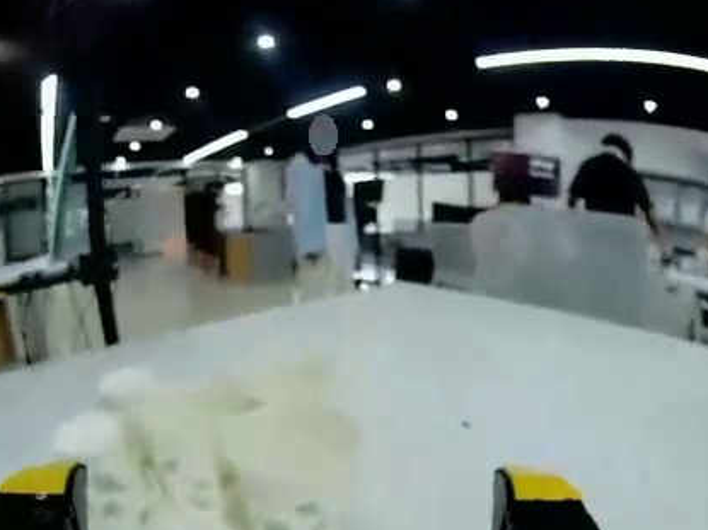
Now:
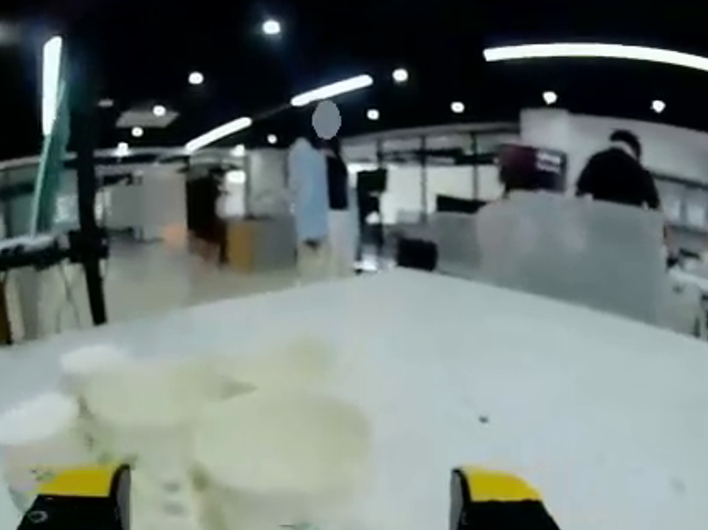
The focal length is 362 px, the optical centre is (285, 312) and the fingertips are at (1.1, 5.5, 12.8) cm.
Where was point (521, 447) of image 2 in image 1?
[517, 450]
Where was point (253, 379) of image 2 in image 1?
[262, 395]
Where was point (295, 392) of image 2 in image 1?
[300, 406]
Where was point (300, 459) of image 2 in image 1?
[306, 469]
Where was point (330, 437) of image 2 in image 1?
[329, 448]
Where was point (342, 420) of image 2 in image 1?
[342, 431]
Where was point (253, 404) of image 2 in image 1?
[262, 419]
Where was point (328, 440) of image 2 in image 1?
[328, 451]
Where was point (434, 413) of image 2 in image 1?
[428, 423]
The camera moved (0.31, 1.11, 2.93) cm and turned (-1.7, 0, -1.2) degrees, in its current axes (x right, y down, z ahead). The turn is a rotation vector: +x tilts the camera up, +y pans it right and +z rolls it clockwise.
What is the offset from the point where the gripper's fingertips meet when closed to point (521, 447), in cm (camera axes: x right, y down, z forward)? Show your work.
Match in image 1: (517, 450)
Lens distortion: too large to triangulate
Depth by eye ≈ 22.3 cm
Right of the camera ≈ 18.3 cm
Down from the camera ≈ 10.5 cm
Offset = (right, down, depth) - fingertips = (18.3, 10.5, 22.3) - (1.1, 5.5, 12.8) = (17.2, 5.0, 9.5) cm
Would the fingertips close on that exact spot? no
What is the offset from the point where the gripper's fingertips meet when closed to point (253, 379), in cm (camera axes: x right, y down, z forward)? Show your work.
Match in image 1: (262, 395)
Lens distortion: small
With the camera's turn undone = (262, 395) rotated by (1.7, 0, 1.2) degrees = (261, 383)
Shift in x = 261 - 253 = 8 px, too small to triangulate
Depth by eye ≈ 19.0 cm
Right of the camera = (x - centre x) · depth / focal length = (253 - 285) · 19.0 / 362 = -1.7 cm
Down from the camera = (y - centre y) · depth / focal length = (379 - 312) · 19.0 / 362 = 3.5 cm
Offset = (right, down, depth) - fingertips = (-1.7, 3.5, 19.0) - (1.1, 5.5, 12.8) = (-2.8, -2.0, 6.2) cm
Would the fingertips close on that exact spot? no
